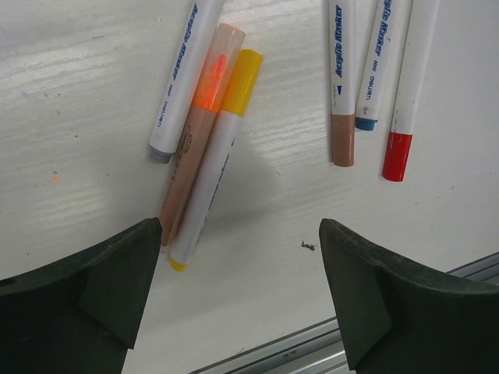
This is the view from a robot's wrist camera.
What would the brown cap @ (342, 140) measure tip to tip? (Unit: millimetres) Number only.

29

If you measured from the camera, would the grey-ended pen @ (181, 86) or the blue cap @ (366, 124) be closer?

grey-ended pen

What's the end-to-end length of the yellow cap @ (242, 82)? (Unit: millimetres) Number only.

31

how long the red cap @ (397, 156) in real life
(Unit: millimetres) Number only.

30

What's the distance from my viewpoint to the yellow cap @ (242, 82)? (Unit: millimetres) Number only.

146

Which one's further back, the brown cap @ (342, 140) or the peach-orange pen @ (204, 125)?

brown cap

